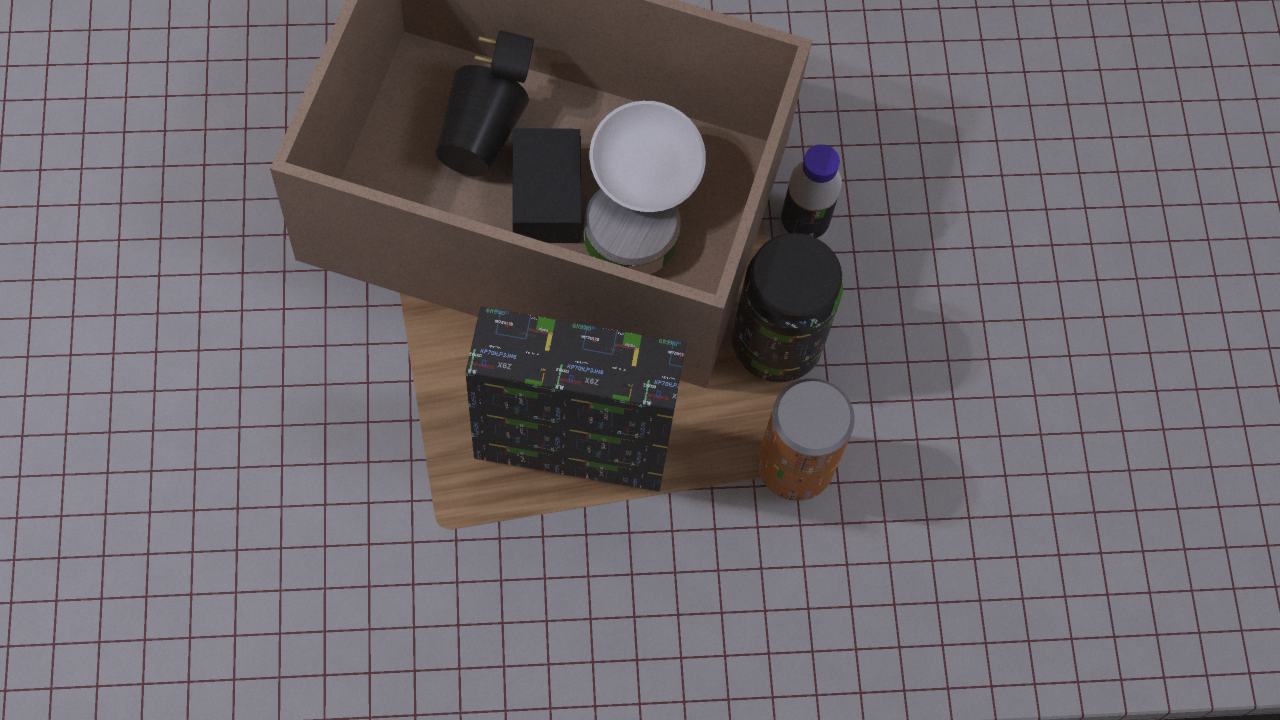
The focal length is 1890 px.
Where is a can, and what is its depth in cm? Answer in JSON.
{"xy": [630, 234], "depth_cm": 165.3}
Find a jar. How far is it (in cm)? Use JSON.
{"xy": [787, 307], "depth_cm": 151.8}
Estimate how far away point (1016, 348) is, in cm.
167.1
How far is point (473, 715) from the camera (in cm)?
152.4
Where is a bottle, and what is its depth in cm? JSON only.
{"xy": [812, 193], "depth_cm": 161.3}
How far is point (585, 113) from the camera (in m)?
1.74
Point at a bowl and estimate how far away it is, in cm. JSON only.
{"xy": [647, 156], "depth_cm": 167.4}
